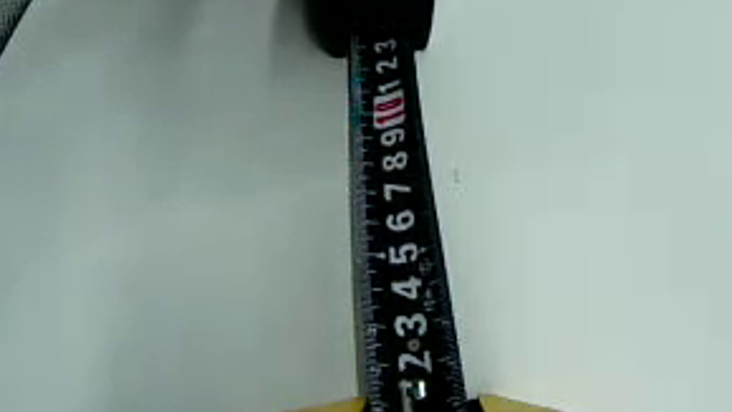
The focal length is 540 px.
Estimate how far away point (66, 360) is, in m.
0.139
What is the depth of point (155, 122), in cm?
19.0
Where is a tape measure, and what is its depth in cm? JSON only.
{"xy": [412, 372], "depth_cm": 11.7}
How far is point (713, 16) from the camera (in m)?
0.197
